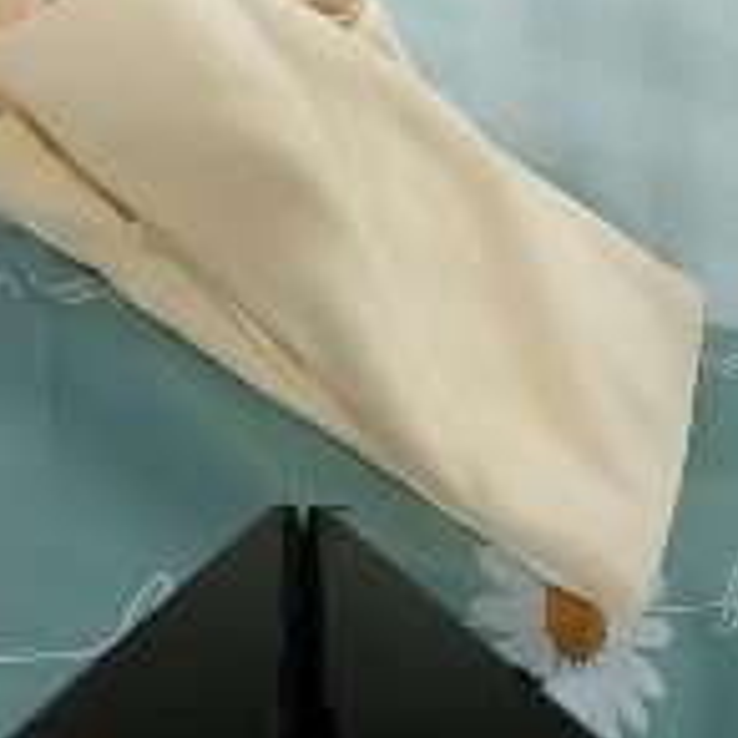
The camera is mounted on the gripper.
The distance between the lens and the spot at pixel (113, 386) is 15.5 inches.
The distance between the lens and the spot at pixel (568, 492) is 19.4 inches.
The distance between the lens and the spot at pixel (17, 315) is 14.9 inches.
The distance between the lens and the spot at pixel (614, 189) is 22.9 inches.
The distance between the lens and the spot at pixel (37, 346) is 15.0 inches.
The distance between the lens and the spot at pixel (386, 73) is 17.8 inches.
